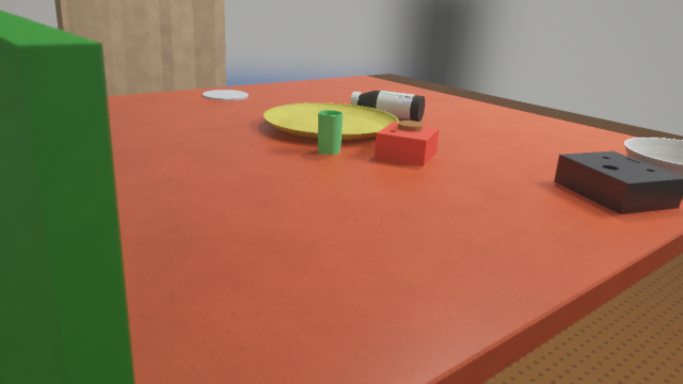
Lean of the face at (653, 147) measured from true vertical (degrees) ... 25 deg
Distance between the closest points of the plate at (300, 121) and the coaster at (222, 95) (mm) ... 153 mm
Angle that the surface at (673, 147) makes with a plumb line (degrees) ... 25 deg
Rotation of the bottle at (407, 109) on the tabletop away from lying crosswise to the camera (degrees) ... 23 deg
